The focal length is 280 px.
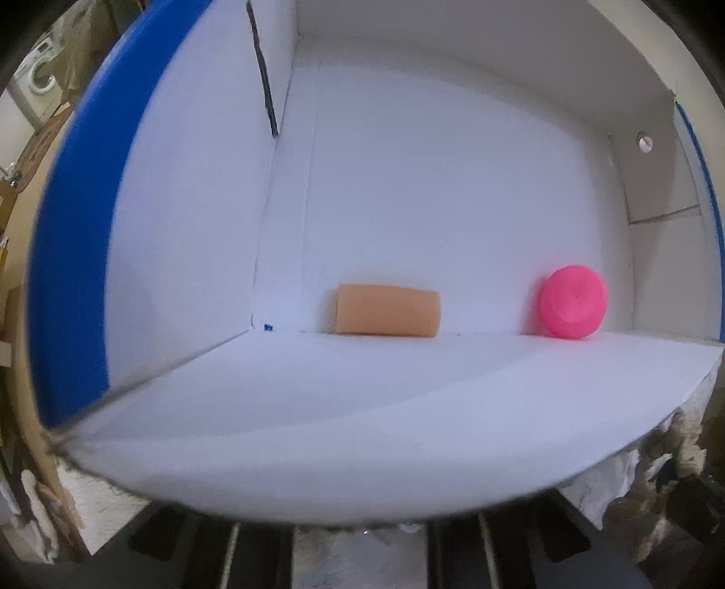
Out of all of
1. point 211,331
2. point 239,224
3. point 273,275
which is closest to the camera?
point 211,331

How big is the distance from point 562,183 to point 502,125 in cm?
6.4

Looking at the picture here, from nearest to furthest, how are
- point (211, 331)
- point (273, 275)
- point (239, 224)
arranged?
point (211, 331) → point (239, 224) → point (273, 275)

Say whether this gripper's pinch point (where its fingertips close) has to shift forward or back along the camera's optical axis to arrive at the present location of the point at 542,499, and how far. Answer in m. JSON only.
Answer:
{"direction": "back", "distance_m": 0.090}

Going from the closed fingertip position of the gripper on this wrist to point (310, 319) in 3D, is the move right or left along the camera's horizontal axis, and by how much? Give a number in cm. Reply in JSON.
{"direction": "left", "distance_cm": 2.3}

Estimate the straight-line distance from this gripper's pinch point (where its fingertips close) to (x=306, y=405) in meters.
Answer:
0.09

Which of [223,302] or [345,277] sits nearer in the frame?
[223,302]

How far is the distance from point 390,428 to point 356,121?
162 millimetres

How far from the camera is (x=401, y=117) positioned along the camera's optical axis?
0.461 ft

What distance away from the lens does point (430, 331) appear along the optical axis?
0.13 meters

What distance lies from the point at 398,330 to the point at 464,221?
2.90 inches

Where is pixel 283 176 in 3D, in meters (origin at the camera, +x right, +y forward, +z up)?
(-0.040, 0.133, 0.070)

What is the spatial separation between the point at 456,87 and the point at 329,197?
0.13m

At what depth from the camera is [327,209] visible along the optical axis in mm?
136

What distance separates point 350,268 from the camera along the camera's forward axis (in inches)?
5.33

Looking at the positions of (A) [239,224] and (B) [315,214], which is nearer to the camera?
(A) [239,224]

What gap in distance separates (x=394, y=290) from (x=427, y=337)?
2.7 centimetres

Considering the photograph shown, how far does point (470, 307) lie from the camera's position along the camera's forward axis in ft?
0.47

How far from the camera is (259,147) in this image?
10.2 centimetres

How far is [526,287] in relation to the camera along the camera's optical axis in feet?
0.49

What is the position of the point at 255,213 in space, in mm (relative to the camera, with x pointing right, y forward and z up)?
(-47, 116, 43)

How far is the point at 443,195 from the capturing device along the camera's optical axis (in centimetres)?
14.3

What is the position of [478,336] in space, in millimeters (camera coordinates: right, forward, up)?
(61, 133, -15)

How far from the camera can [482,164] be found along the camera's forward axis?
0.481ft

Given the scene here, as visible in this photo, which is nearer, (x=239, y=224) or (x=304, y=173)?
(x=239, y=224)

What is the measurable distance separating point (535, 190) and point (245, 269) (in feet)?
0.61

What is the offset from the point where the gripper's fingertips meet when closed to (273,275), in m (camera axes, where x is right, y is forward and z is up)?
(-0.042, 0.001, 0.051)
